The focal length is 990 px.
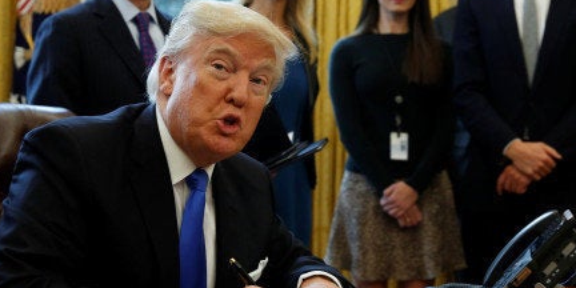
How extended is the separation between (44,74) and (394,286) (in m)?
2.52

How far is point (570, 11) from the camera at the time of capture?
377cm

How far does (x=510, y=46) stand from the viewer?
3.78 metres

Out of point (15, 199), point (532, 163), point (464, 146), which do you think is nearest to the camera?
point (15, 199)

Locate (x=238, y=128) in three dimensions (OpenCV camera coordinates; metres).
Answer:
(-0.10, -0.03, 2.00)

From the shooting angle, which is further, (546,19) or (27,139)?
(546,19)

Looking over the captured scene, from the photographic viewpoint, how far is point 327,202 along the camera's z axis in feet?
17.2

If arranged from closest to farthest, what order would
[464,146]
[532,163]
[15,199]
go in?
[15,199]
[532,163]
[464,146]

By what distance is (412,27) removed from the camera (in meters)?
4.24

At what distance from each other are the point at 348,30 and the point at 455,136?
3.71 ft

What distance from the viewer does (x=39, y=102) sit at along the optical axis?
3.28 m

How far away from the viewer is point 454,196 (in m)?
4.24

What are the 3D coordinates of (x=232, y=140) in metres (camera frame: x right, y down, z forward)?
(-0.11, -0.01, 2.00)

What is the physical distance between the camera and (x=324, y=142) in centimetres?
328

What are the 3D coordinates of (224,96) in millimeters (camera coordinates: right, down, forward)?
(-127, -95, 1985)

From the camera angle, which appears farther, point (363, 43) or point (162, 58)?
point (363, 43)

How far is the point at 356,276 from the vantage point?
4213 mm

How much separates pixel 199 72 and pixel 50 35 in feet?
5.01

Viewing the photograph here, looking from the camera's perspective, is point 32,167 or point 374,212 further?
point 374,212

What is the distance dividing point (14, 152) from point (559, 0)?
7.74 ft

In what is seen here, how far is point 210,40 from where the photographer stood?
1975mm

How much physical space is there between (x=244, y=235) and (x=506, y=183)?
6.01 feet

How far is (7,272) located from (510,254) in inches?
45.3
